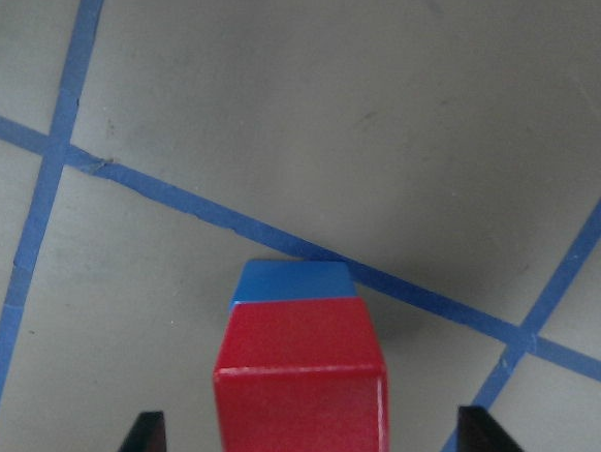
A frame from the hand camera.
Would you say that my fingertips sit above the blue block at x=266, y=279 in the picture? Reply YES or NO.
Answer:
NO
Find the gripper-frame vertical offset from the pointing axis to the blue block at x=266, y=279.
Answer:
3.9 cm up
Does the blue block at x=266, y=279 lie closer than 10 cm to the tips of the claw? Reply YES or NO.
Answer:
YES
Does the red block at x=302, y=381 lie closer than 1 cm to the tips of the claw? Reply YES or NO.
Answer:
NO
